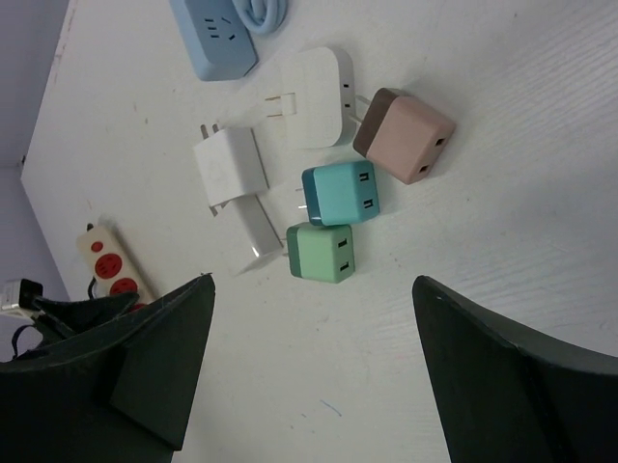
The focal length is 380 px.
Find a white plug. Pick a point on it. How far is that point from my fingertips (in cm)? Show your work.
Where the fingertips would meet: at (313, 283), depth ~ 14.9 cm
White plug: at (319, 106), depth ~ 25.5 cm
Forward = object depth - fingertip depth = 25.5 - 14.9 = 10.6 cm
Right of the fingertips ~ 0.3 cm
Down from the fingertips ~ -10.6 cm
Straight-line distance = sqrt(forward**2 + right**2 + down**2) = sqrt(10.6**2 + 0.3**2 + (-10.6)**2) = 15.0 cm
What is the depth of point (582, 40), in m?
0.172
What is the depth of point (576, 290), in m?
0.205
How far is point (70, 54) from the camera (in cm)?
51.1
